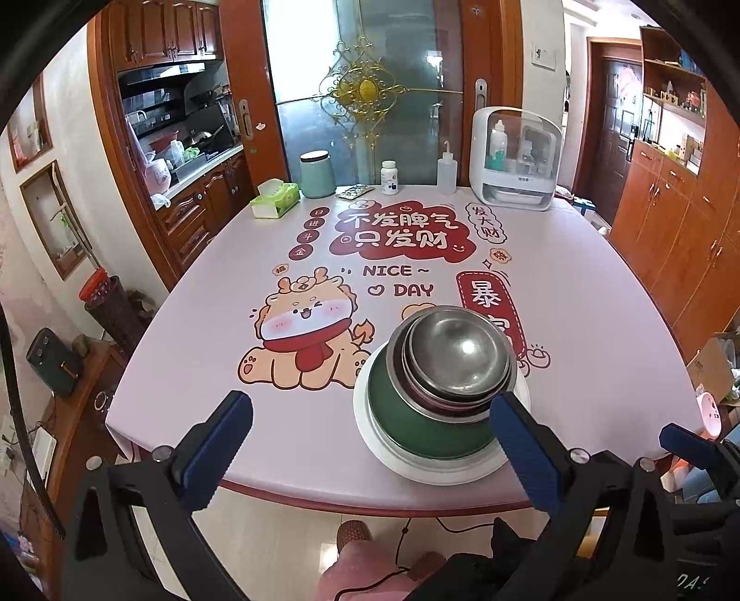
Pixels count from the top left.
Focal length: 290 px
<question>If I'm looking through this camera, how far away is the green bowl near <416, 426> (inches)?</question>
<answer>10.9 inches</answer>
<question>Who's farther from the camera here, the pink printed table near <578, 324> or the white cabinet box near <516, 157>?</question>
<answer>the white cabinet box</answer>
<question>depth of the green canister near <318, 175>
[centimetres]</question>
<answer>78.2 centimetres</answer>
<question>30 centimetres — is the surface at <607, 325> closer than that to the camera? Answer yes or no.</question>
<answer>no</answer>
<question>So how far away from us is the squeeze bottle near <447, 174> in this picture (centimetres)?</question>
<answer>76.2 centimetres</answer>
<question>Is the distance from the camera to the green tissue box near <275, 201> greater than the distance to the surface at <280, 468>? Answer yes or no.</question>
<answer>yes</answer>
